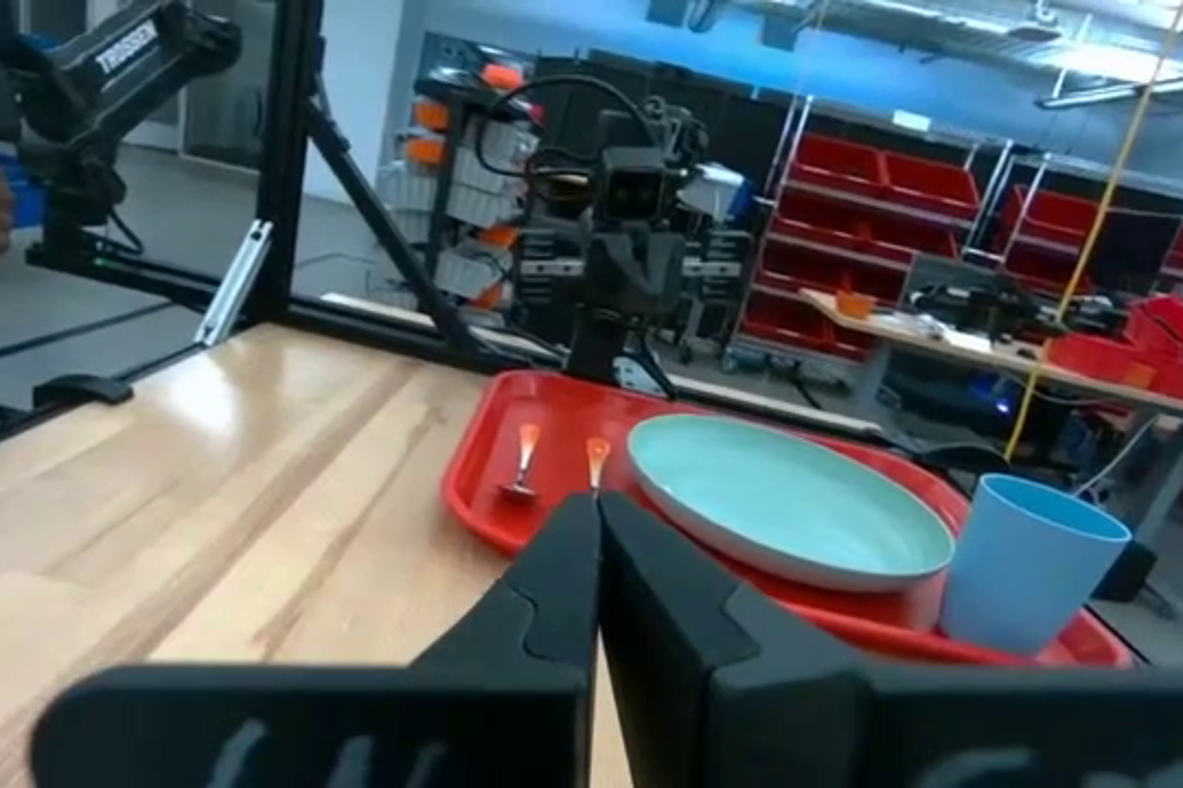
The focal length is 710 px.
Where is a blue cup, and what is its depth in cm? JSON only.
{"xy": [1041, 543], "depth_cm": 39.3}
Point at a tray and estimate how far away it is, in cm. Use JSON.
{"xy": [579, 412], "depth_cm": 69.6}
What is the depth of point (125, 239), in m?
0.79
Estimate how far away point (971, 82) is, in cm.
418.5
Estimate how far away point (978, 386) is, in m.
3.13
